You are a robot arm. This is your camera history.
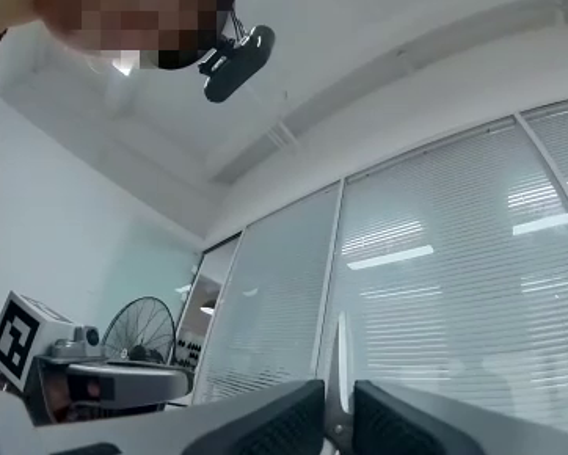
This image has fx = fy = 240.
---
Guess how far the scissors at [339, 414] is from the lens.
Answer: around 8.5 centimeters
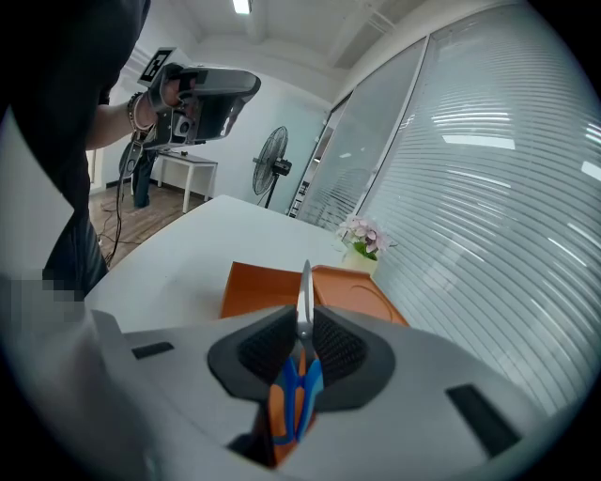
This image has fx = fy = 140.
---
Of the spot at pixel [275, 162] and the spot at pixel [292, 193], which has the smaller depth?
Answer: the spot at pixel [275, 162]
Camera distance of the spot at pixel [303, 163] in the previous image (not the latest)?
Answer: around 207.1 centimeters
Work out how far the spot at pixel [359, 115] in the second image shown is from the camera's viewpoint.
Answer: around 88.3 centimeters
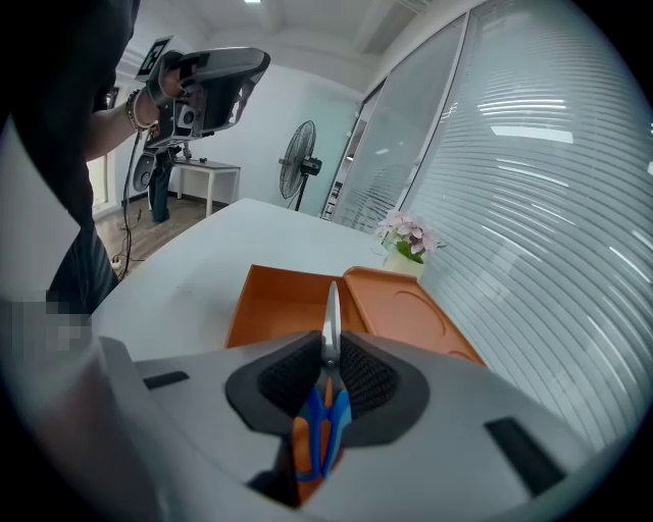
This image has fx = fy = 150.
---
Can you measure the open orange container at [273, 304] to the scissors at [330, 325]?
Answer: around 11.3 centimeters
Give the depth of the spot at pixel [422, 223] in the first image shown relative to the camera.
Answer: around 92.6 centimeters
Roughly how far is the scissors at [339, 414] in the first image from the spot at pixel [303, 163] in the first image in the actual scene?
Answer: around 209.0 centimeters
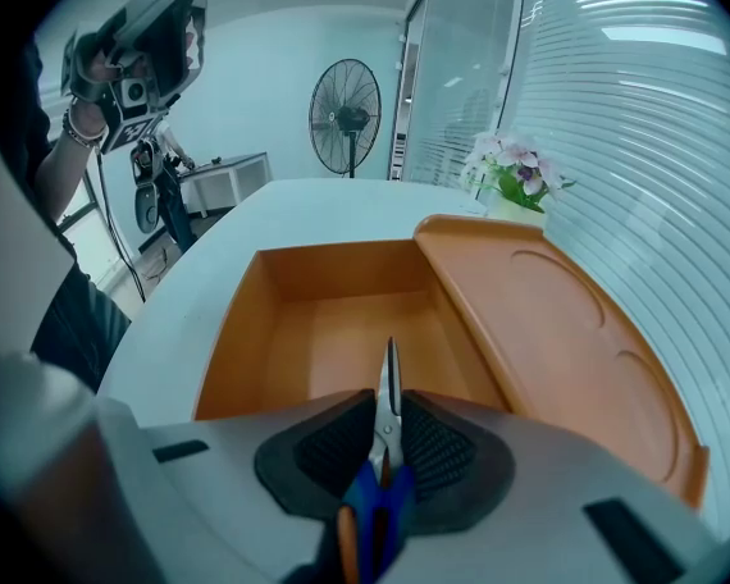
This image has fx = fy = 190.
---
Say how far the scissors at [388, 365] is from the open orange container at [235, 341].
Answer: around 9.1 centimeters
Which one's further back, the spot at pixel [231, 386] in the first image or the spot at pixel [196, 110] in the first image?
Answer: the spot at pixel [196, 110] in the first image
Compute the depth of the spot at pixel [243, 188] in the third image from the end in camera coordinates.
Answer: around 225.0 centimeters
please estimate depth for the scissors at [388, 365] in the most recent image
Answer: around 11.5 centimeters
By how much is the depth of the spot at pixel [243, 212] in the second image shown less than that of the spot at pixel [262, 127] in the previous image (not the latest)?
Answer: 122.4 centimeters
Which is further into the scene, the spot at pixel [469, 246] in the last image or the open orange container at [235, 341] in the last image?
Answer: the spot at pixel [469, 246] in the last image
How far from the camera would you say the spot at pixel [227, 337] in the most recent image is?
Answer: around 9.2 centimeters
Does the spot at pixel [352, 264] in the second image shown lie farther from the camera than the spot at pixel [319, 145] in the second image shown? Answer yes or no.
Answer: no
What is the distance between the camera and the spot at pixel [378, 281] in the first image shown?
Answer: around 93.1 centimeters
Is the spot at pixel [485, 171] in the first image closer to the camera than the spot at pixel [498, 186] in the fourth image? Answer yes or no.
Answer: no
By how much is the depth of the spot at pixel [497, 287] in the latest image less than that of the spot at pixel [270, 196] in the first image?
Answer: 206.7 centimeters
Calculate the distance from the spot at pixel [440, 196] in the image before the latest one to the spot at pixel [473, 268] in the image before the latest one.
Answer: around 27.1 centimeters
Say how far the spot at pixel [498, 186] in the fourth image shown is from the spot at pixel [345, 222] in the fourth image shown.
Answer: around 25.8 centimeters
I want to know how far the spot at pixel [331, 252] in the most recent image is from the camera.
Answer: around 14.0 centimeters
